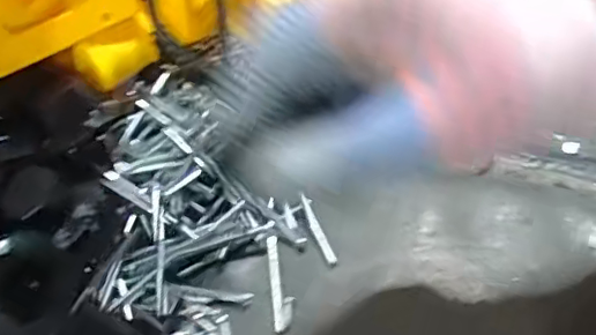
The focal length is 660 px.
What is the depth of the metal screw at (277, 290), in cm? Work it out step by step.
Edge pixels: (275, 235), (284, 333)
Real size ≈ 4.5 cm
Size in the image = √((284 − 275)² + (333 − 235)²) = 98 px
Distance from the camera = focal length × real size ÷ size in the image = 660 × 4.5 ÷ 98 = 30.3 cm
